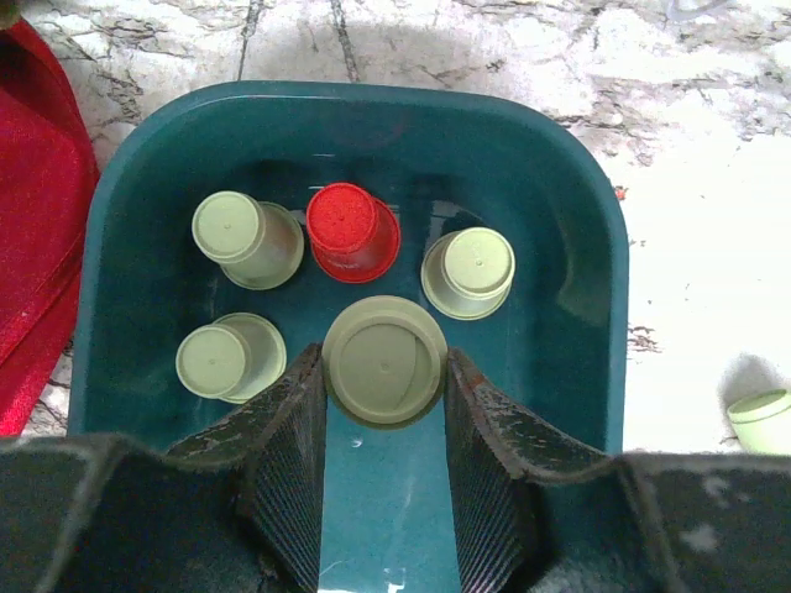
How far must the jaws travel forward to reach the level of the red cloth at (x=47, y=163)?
approximately 7.2 centimeters
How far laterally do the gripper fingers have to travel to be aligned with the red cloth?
12.4 centimeters to the left
